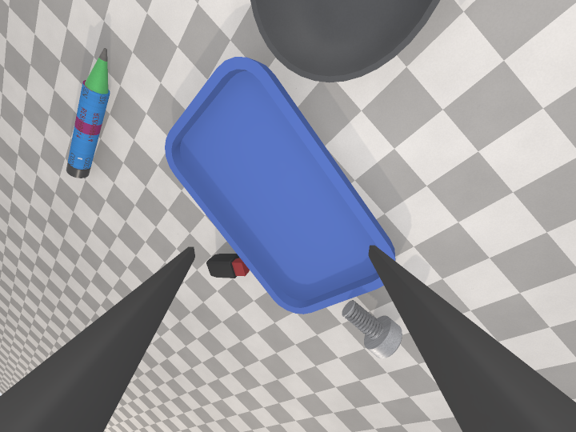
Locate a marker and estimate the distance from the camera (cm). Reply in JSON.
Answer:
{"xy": [89, 118], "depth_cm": 22.0}

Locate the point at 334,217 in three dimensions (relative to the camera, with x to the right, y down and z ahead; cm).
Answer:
(3.5, 0.1, 18.8)

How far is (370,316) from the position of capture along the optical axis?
19.8 cm

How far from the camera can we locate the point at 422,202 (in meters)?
0.165

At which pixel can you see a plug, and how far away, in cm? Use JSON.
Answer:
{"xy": [226, 266], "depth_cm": 22.8}

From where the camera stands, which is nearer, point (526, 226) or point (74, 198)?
point (526, 226)

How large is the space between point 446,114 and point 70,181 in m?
0.375

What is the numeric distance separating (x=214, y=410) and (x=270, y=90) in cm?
45.5

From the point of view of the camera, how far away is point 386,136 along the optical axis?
158 mm

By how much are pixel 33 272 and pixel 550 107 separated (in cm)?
65.8

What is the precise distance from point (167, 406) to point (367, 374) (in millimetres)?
395

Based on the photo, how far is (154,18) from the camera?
182mm

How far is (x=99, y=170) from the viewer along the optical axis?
266 millimetres

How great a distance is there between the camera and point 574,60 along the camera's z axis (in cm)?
11.8

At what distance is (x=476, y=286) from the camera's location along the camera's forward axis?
17.4 cm

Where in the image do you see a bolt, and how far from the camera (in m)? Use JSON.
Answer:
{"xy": [376, 330], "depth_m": 0.193}

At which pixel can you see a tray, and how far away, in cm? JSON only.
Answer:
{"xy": [274, 190], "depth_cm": 19.7}

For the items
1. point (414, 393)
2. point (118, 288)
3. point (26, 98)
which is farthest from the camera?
point (118, 288)

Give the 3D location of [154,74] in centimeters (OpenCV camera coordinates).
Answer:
(-10.6, -11.3, 19.9)

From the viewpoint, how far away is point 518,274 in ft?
0.530

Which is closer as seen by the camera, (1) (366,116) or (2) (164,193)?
(1) (366,116)
